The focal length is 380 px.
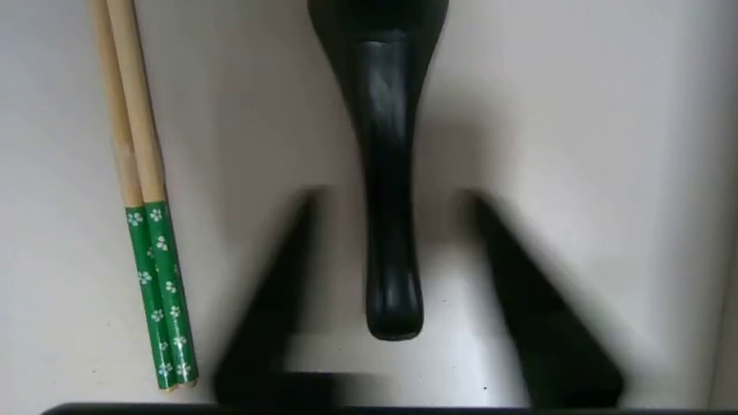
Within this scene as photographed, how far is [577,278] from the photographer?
15.7 centimetres

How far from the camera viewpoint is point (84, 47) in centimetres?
13.8

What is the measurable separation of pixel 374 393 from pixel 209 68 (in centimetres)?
15.3

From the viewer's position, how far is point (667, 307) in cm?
16.1

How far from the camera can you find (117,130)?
13.9 centimetres

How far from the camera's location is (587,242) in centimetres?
15.5

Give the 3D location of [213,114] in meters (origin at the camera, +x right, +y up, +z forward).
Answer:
(-0.059, 0.037, 0.145)

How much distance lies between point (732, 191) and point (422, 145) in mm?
124

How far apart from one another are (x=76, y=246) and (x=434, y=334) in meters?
0.157

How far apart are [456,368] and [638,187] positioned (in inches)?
4.23

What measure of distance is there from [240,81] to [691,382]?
0.229 m

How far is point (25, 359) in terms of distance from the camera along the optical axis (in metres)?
0.166

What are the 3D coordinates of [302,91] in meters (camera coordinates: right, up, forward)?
(-0.024, 0.044, 0.141)

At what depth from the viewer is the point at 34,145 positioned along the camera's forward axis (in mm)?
147

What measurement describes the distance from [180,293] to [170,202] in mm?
37

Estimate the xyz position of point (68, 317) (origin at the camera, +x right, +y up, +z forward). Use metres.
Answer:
(-0.131, -0.047, 0.163)

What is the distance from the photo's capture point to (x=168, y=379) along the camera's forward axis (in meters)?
0.153

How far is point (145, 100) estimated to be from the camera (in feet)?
0.458
